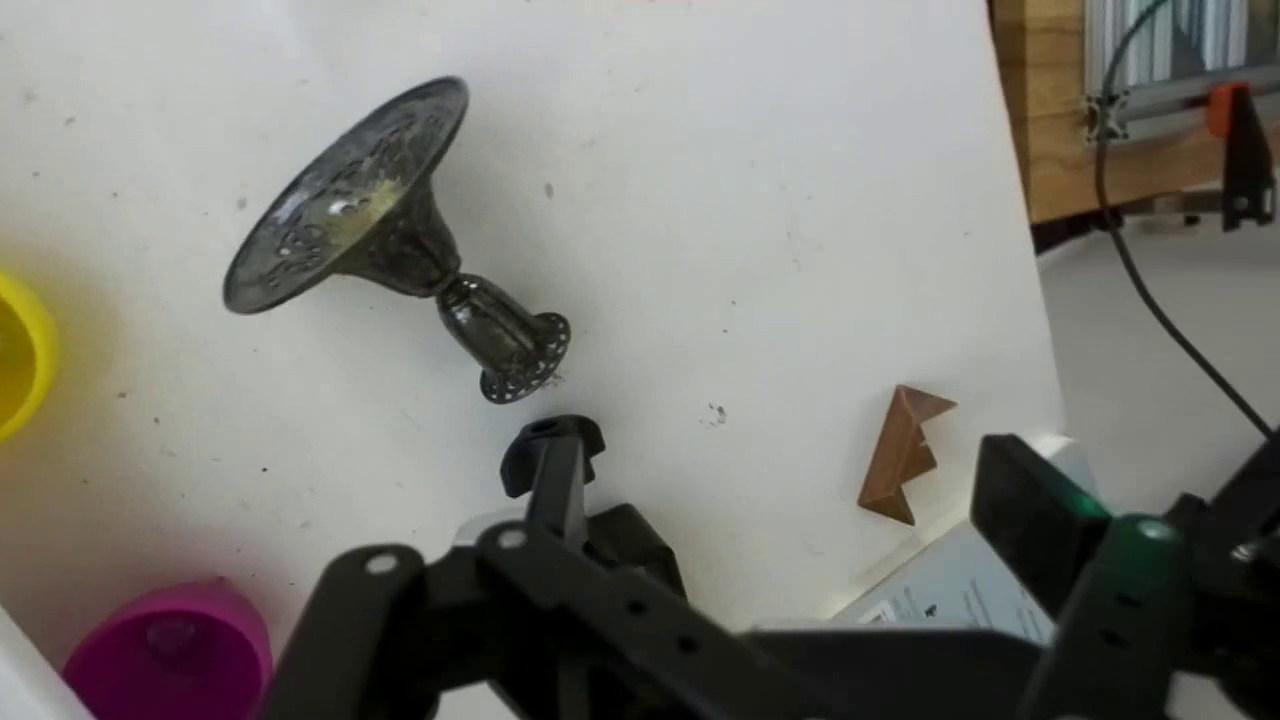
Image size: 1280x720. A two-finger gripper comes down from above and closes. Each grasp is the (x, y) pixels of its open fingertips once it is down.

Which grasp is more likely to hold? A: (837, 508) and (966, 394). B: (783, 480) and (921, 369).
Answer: A

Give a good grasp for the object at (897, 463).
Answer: [[847, 427], [938, 485]]

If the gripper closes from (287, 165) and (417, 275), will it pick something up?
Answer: Yes

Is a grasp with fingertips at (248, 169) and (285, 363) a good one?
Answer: Yes

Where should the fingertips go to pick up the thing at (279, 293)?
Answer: [[304, 158], [429, 260]]

